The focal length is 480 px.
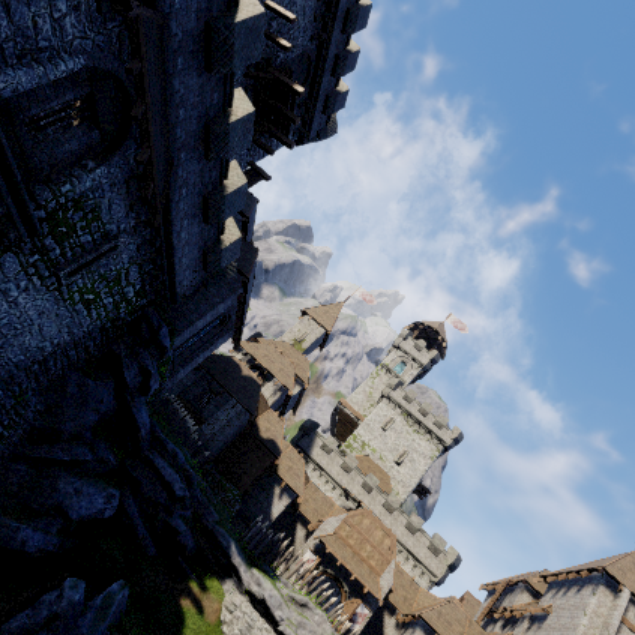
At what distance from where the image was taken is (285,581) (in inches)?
1100

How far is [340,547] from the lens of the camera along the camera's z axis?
35.6m

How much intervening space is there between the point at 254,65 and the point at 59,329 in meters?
16.2

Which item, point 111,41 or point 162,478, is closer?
point 111,41

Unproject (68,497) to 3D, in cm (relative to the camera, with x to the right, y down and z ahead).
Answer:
(-1006, 724, 1841)

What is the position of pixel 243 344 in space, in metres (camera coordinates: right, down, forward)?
(-6.87, 2.46, 43.23)

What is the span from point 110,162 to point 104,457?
13122 mm

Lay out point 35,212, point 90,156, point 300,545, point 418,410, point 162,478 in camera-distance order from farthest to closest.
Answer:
point 418,410 > point 300,545 > point 162,478 > point 90,156 > point 35,212

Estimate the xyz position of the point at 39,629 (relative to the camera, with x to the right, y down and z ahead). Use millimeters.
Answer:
(-9207, 10313, 15015)

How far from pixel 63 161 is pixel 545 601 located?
41.7m

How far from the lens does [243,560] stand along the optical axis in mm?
26248

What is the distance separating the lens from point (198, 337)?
26719mm

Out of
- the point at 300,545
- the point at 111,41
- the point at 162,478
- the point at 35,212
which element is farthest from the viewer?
the point at 300,545

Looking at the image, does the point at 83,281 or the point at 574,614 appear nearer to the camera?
the point at 83,281

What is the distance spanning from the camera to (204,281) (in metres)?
21.4

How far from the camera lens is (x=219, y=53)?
42.4 ft

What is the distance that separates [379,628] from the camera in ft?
119

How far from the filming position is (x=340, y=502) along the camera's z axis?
172 feet

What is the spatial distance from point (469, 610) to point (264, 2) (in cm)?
6303

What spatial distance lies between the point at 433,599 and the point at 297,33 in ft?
134

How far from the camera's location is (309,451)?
54.5 metres

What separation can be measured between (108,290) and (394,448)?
171ft
